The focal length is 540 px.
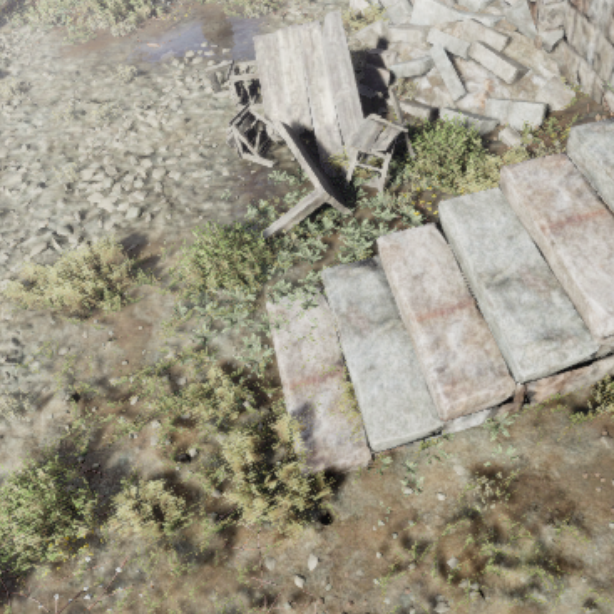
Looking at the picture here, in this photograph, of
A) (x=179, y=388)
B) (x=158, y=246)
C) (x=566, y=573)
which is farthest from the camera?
(x=158, y=246)

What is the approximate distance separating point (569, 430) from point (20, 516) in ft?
17.4

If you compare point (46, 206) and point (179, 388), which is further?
point (46, 206)

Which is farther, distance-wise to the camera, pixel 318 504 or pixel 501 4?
pixel 501 4

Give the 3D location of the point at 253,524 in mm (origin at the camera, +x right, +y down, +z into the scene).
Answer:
(-516, 2165, 5138)

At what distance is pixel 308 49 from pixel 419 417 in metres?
6.37

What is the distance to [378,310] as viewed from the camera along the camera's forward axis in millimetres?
5962

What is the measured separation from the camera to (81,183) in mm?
8975

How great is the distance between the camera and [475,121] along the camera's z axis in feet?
26.6

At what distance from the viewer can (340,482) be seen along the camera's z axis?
5.19 m

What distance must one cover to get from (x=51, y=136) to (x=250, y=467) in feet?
24.4

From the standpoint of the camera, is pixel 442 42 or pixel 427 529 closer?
pixel 427 529

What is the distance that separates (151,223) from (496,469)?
5.83 m

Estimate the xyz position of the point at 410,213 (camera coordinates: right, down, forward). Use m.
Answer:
(1.41, -1.19, 7.19)

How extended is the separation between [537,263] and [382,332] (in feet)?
5.71

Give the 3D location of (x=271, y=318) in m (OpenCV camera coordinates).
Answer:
(-0.38, 0.18, 6.52)

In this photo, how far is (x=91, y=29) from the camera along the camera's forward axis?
12.8 meters

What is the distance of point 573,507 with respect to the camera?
4.31 m

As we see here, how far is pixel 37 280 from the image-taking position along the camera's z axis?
7.69 m

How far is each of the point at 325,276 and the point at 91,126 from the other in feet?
19.5

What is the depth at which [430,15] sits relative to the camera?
31.2ft

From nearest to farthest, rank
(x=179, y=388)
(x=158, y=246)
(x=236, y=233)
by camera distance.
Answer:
(x=179, y=388) → (x=236, y=233) → (x=158, y=246)

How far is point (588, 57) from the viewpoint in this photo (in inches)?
304
